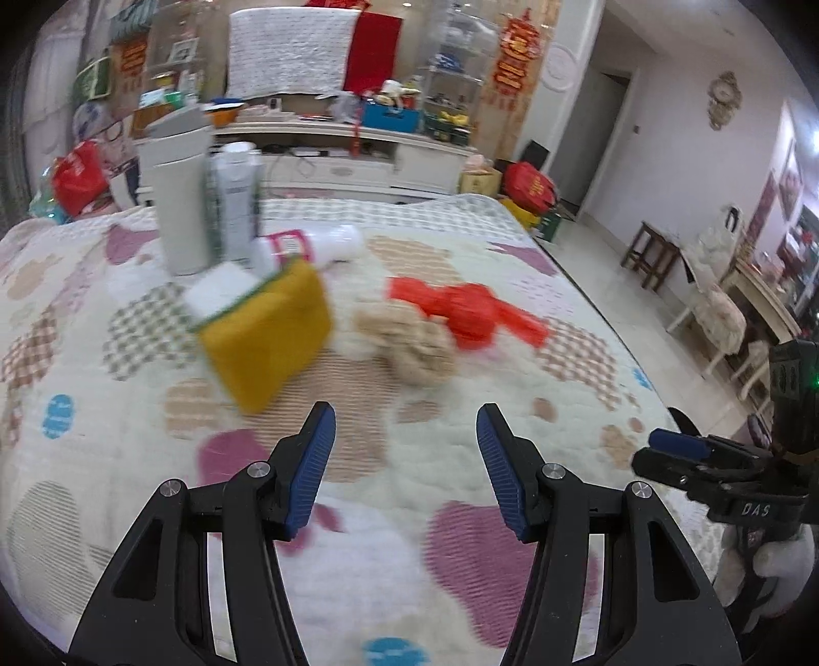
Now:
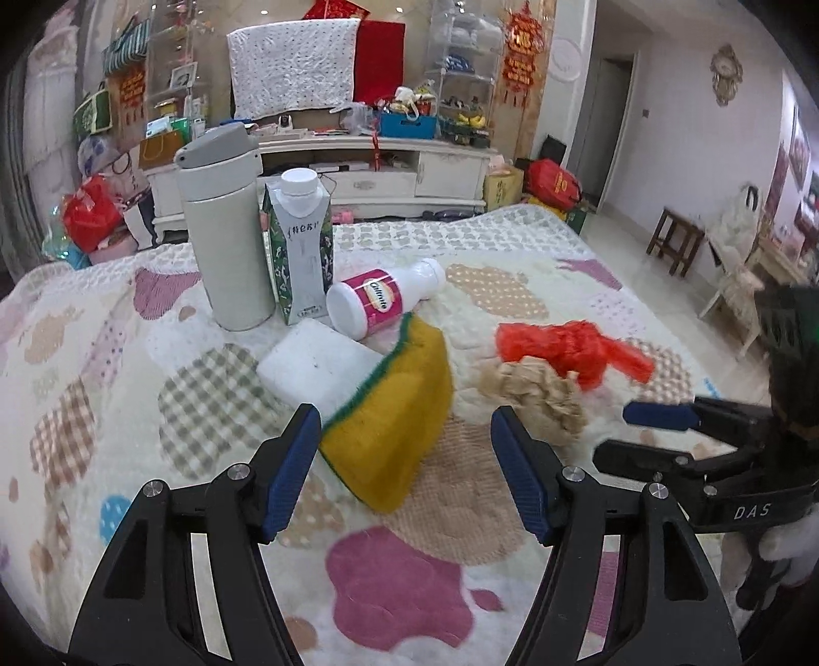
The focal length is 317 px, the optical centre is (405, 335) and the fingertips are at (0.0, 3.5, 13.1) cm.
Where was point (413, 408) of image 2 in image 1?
[275, 321]
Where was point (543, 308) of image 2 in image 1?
[458, 279]
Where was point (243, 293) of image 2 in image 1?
[189, 244]
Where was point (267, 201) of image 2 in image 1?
[211, 167]
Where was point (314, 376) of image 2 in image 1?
[218, 301]
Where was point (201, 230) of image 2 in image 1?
[160, 190]
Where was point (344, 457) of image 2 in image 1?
[211, 348]
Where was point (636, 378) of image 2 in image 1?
[530, 343]
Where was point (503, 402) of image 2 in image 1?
[375, 342]
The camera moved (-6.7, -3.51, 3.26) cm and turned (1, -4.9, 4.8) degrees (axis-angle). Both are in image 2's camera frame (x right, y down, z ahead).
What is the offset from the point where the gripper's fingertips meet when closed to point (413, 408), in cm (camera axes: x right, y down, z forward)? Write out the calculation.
Same point in image 1: (275, 321)
Lens distortion: too large to triangulate
Estimated depth: about 15.0 cm
Right of the camera = (x - centre x) * depth / focal length = (413 - 405) * 15.0 / 317 = 0.4 cm
Down from the camera = (y - centre y) * depth / focal length = (408 - 335) * 15.0 / 317 = 3.5 cm
From the fingertips = (right, down, depth) - fingertips = (0.4, 3.5, 15.0) - (0.0, 3.5, 13.1) = (0.4, 0.0, 1.9) cm
If I closed now, would that point be between the fingertips? no
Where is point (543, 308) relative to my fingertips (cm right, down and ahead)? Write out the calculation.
Same point in image 1: (458, 279)
Lens distortion: too large to triangulate
Estimated depth: about 32.6 cm
Right of the camera: about 15.3 cm
Down from the camera: about -3.0 cm
From the fingertips = (right, down, depth) - fingertips = (15.3, -3.0, 32.6) - (0.0, 3.5, 13.1) = (15.3, -6.5, 19.5) cm
If I closed now, would that point be between the fingertips? no
